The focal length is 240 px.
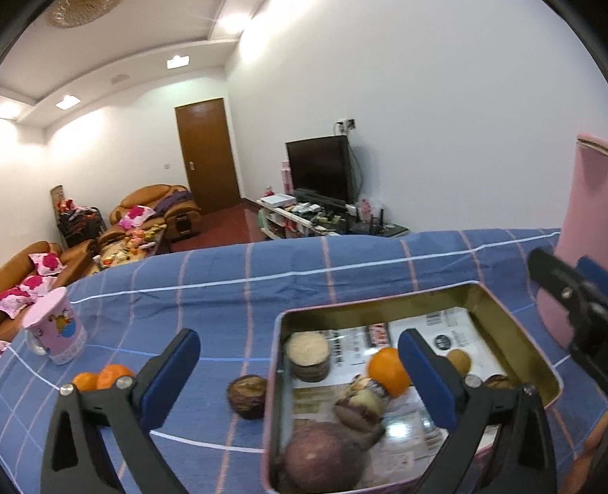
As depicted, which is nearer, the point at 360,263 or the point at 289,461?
the point at 289,461

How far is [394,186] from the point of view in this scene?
1.31m

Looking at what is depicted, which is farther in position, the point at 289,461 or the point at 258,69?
the point at 258,69

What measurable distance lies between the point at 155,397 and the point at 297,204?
6.400 feet

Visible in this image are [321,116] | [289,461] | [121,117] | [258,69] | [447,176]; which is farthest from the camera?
[121,117]

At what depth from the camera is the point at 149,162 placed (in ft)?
10.65

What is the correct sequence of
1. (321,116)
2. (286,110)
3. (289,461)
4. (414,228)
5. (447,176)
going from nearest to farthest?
(289,461)
(447,176)
(414,228)
(321,116)
(286,110)

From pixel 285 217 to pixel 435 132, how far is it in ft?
3.98

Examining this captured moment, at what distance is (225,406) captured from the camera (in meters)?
0.16

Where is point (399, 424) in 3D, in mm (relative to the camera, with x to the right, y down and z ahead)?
(70, 125, 126)

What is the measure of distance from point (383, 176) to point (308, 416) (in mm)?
1417

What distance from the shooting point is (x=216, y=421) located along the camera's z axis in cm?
14.4

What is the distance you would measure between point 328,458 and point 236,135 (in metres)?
4.36

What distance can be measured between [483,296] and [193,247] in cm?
297.3

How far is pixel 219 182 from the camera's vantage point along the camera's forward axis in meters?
4.01

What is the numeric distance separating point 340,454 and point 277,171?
9.286 feet

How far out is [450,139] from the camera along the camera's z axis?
0.89 m

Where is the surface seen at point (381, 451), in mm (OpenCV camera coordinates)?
(54, 135, 110)

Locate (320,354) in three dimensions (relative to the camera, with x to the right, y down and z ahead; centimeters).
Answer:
(1.3, 8.1, 16.7)

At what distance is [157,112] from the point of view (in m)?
3.04

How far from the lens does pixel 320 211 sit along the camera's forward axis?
1.63 m

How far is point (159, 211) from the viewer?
113.77 inches
